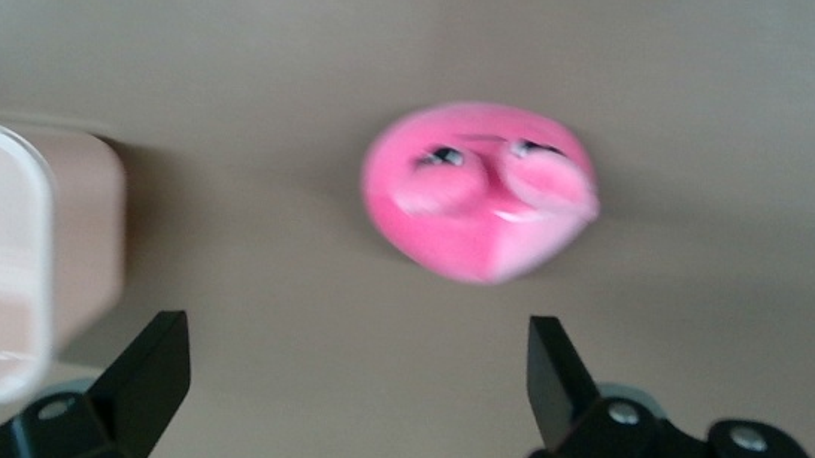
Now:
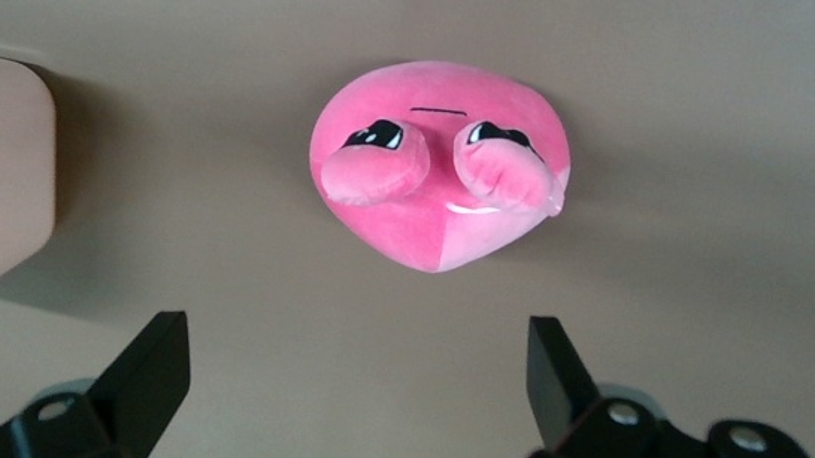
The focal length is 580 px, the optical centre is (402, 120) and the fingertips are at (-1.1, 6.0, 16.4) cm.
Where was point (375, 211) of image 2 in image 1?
[436, 225]
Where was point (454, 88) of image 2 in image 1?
[491, 120]
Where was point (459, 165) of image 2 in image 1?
[511, 177]
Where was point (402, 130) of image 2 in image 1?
[459, 151]
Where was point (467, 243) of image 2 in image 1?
[520, 250]
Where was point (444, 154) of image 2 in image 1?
[492, 171]
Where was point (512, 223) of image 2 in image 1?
[556, 229]
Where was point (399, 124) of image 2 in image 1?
[454, 147]
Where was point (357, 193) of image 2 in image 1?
[431, 202]
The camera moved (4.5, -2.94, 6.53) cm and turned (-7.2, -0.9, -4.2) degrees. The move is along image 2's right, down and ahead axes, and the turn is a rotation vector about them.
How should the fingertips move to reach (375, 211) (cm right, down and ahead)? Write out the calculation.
Same point in image 1: (436, 225)
Lens distortion: small
Without the rotation = (436, 225) rotated by (7.2, 0.9, 4.2) degrees = (440, 154)
Shift in x = 440 - 375 = 65 px
Pixels from centre = 440 - 402 = 38 px
Depth = (focal length * move right - pixels from centre * move ahead) / shift = (580 * 4.5 - 38 * 6.53) / 65 = (2610 - 248.14) / 65 = 2361.86 / 65 = 36.3 cm
Right of the camera = (x - centre x) * depth / focal length = (375 - 402) * 36.3 / 580 = -1.7 cm
Down from the camera = (y - centre y) * depth / focal length = (211 - 120) * 36.3 / 580 = 5.7 cm
Offset = (right, down, depth) - fingertips = (-1.7, 5.7, 36.3) - (-1.1, 6.0, 16.4) = (-0.6, -0.3, 19.9) cm
If I closed now, would that point be between the fingertips? no
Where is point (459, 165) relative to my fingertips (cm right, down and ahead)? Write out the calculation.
Same point in image 1: (511, 177)
Lens distortion: small
Without the rotation = (511, 177) rotated by (7.2, 0.9, 4.2) degrees = (518, 112)
Shift in x = 518 - 459 = 59 px
Pixels from centre = 518 - 402 = 116 px
Depth = (focal length * move right - pixels from centre * move ahead) / shift = (580 * 4.5 - 116 * 6.53) / 59 = (2610 - 757.48) / 59 = 1852.52 / 59 = 31.4 cm
Right of the camera = (x - centre x) * depth / focal length = (459 - 402) * 31.4 / 580 = 3.1 cm
Down from the camera = (y - centre y) * depth / focal length = (165 - 120) * 31.4 / 580 = 2.4 cm
Offset = (right, down, depth) - fingertips = (3.1, 2.4, 31.4) - (-1.1, 6.0, 16.4) = (4.2, -3.6, 15.0) cm
If I closed now, would that point be between the fingertips? no
